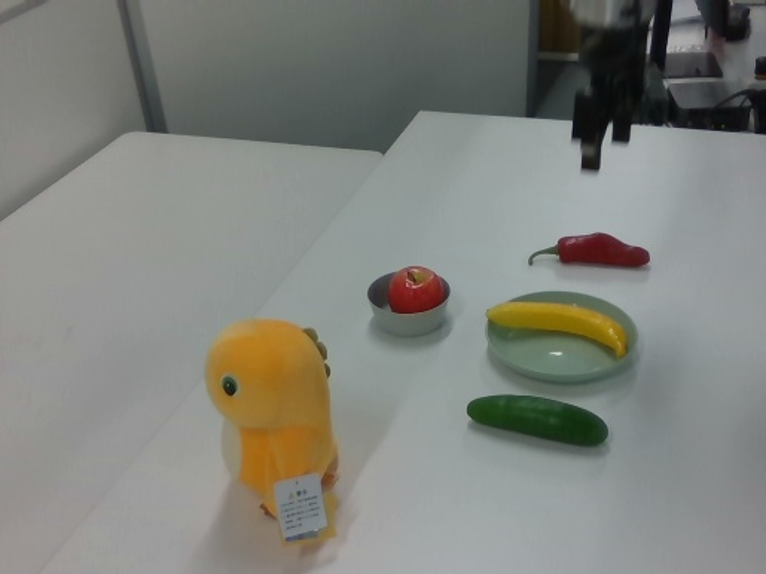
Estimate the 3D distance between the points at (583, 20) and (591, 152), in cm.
14.6
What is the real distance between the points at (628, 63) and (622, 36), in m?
0.03
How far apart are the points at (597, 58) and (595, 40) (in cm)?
1.9
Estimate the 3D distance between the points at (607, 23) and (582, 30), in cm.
4.4
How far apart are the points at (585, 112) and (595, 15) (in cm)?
10.1
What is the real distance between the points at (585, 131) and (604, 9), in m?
0.14
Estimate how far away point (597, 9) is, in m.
0.97
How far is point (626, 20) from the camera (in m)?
0.97
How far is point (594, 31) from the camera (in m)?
1.00
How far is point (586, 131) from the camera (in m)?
1.05
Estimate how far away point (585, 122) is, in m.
1.02
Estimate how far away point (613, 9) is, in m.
0.96
